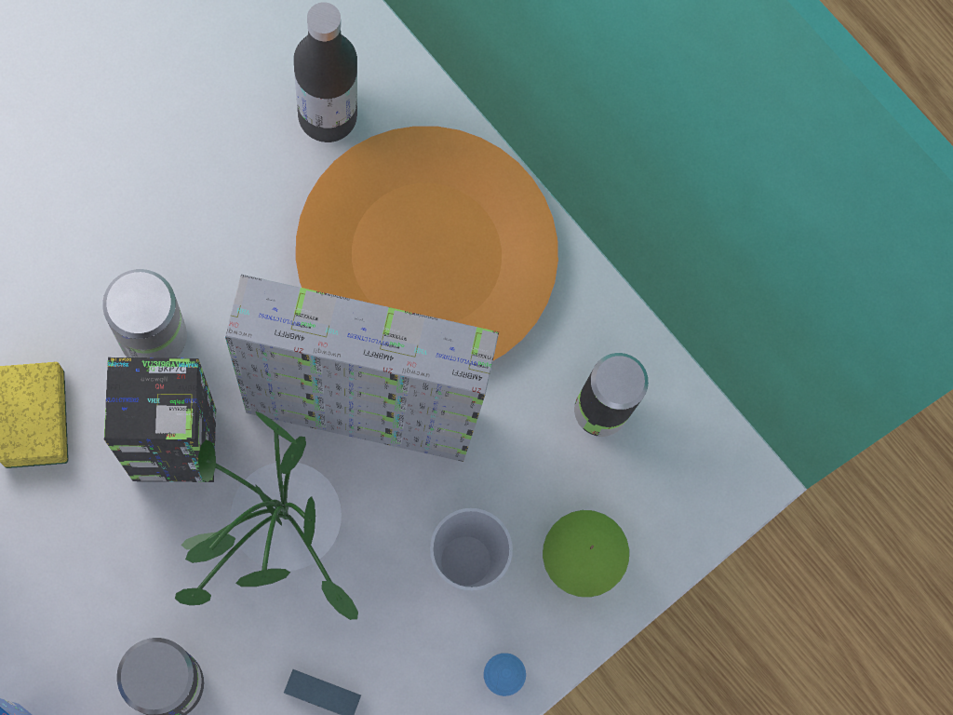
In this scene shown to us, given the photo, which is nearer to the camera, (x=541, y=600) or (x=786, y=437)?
(x=541, y=600)

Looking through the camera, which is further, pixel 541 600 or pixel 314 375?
pixel 541 600

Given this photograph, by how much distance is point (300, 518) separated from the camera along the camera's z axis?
1.618 metres

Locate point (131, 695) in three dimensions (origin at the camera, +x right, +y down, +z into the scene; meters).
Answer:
(-0.298, 0.292, 1.539)

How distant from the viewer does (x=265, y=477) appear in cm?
162.5

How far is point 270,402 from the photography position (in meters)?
1.656

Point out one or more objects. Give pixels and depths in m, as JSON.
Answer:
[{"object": "box", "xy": [158, 417], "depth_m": 1.515}, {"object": "sponge", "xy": [33, 415], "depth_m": 1.681}]

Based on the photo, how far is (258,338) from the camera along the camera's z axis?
1443 millimetres

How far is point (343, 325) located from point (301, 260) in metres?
0.315

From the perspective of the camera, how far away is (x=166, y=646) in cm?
155.1

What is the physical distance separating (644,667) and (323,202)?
88.3cm

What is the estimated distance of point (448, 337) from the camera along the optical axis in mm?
1454

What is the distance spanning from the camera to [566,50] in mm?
1812

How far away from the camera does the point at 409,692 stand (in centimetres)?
167.6

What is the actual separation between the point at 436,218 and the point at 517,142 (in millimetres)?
377

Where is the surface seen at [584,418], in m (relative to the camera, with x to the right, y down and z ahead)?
(0.104, 0.058, 1.709)

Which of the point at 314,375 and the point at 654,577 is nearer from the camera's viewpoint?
the point at 314,375

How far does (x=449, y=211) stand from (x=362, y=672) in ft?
1.519
